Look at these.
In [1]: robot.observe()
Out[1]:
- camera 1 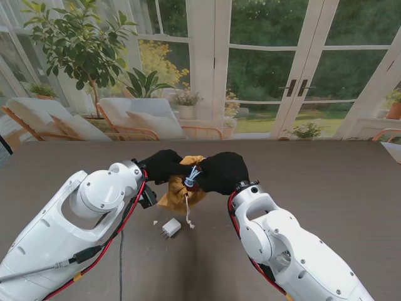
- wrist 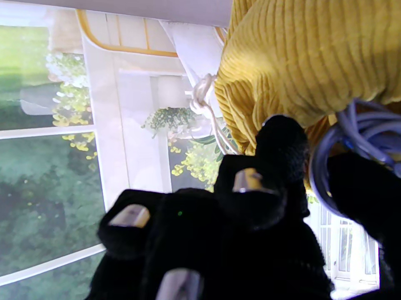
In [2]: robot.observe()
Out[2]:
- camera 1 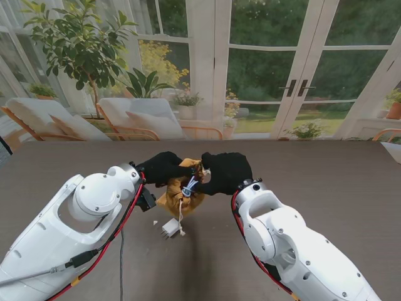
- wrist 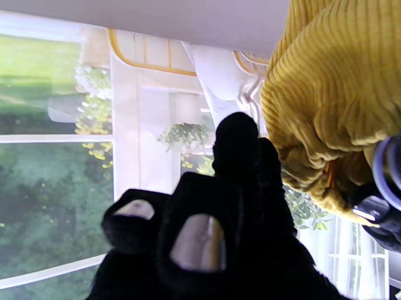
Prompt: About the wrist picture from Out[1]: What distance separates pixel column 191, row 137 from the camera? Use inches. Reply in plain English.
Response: Its depth is about 20.7 inches.

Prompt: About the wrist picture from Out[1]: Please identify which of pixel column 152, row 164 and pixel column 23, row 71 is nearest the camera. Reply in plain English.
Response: Pixel column 23, row 71 sits closer.

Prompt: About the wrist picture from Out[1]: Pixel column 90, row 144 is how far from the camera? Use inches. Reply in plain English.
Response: Roughly 16.3 inches.

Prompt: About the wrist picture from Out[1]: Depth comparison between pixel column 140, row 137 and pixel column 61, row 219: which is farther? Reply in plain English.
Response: Pixel column 140, row 137 is deeper.

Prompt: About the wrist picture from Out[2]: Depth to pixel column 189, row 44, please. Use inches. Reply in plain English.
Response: About 20.3 inches.

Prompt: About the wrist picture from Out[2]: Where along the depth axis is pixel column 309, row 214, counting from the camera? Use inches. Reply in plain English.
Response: About 28.9 inches from the camera.

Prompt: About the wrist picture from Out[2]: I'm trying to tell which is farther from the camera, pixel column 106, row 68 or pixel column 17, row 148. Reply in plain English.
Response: Probably pixel column 106, row 68.

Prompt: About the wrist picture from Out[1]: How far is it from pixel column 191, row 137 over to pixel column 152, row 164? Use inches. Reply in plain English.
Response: Roughly 4.3 inches.

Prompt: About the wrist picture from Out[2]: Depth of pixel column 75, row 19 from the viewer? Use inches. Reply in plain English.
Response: 15.5 inches.

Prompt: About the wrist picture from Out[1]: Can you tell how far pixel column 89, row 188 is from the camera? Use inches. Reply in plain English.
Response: About 16.3 inches.

